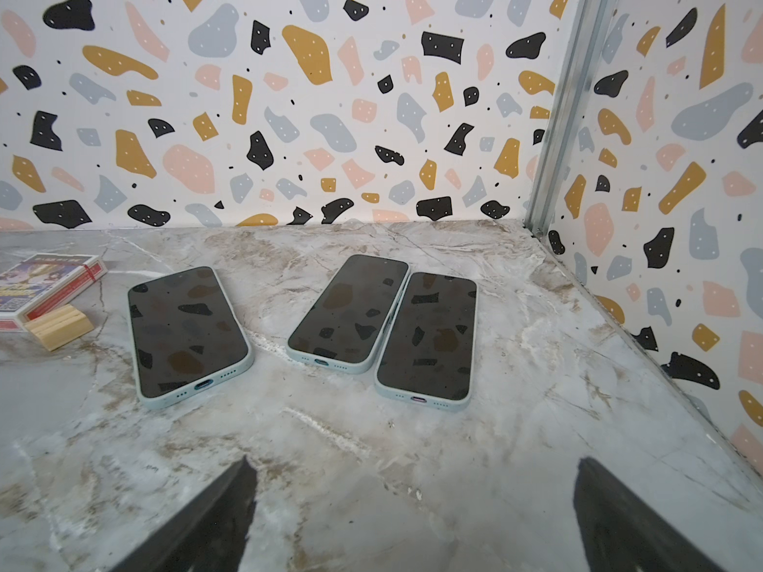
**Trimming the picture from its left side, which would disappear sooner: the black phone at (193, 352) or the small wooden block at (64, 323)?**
the small wooden block

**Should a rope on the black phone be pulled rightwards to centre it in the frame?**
yes

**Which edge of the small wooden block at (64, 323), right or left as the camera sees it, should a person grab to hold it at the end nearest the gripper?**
right

